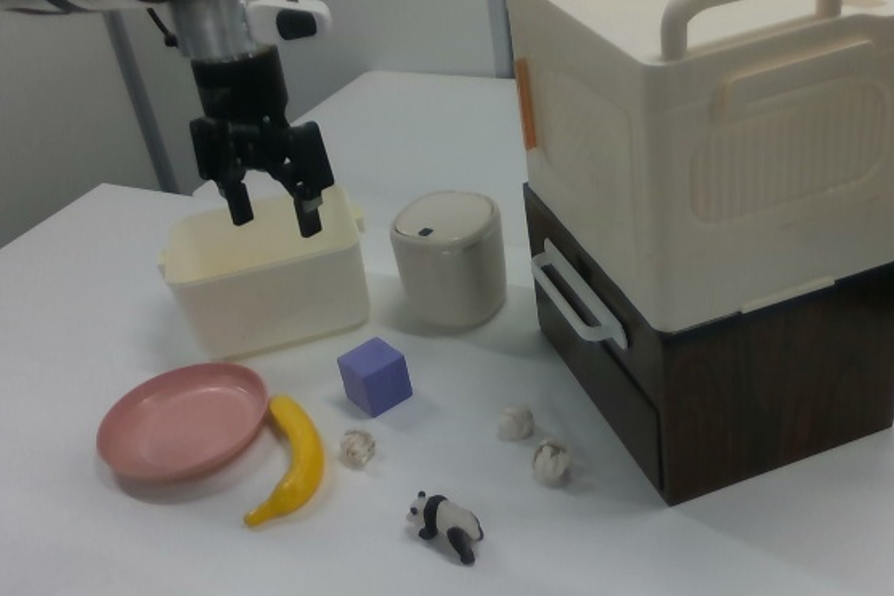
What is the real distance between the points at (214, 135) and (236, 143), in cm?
4.5
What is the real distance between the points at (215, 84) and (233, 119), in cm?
3.2
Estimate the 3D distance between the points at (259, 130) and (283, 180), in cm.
4.8
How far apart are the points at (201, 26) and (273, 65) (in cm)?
6.9
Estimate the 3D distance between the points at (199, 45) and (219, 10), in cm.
3.5
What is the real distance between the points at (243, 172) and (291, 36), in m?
0.16
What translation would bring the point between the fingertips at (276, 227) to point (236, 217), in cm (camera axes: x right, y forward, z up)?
-4.1, 1.4, 1.0
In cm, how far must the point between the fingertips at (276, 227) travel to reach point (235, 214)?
4.6
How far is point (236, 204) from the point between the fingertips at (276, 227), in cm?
4.8
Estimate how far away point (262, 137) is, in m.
0.86
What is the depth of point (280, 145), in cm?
85.4
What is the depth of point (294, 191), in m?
0.86
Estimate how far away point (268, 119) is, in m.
0.84
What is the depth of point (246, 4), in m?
0.80
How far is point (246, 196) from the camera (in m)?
0.94
